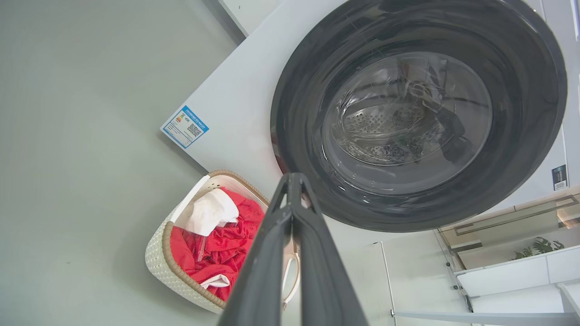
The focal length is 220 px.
When the spot at pixel (177, 81) and the spot at pixel (379, 104) are compared by camera distance, the farther is the spot at pixel (177, 81).
The spot at pixel (340, 91) is at a depth of 40.3 cm.
Comparing the spot at pixel (450, 14) with the spot at pixel (333, 56), the nearer to the camera is the spot at pixel (450, 14).
From where the picture was taken, the spot at pixel (90, 267) is about 35.8 cm away.
